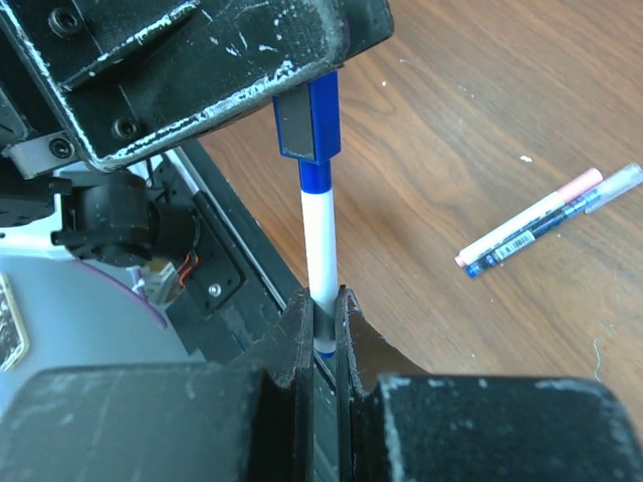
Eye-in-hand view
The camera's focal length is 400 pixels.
Question: depth from camera for the white pen at (322, 236)
Answer: 120 millimetres

Question: The blue cap at (309, 119) — depth?
Answer: 94 millimetres

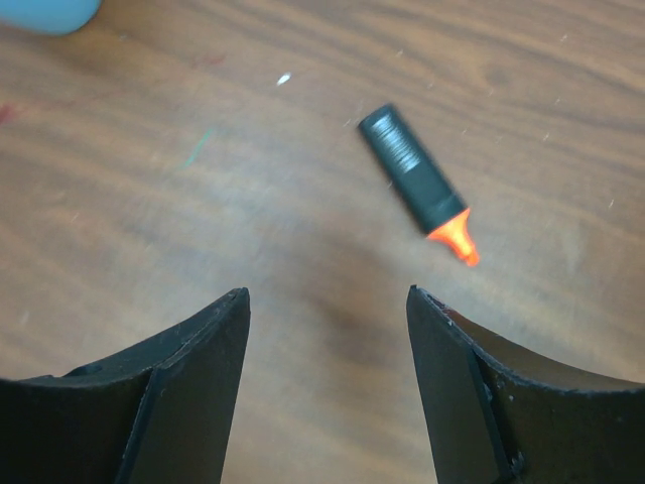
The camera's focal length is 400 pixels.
Question: depth from camera for the uncapped black highlighter at (413, 176)
Answer: 215 millimetres

Question: The spot at pixel (201, 44) — depth?
Answer: 235 millimetres

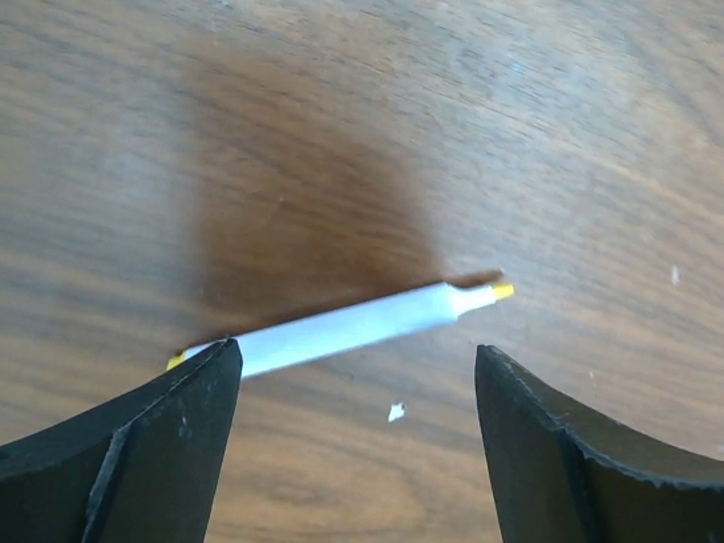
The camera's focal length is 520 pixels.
Question: depth from camera for the spot at pixel (654, 165)
Answer: 158 millimetres

Question: The brown wood-grained table at (482, 105) — depth?
Answer: 147 millimetres

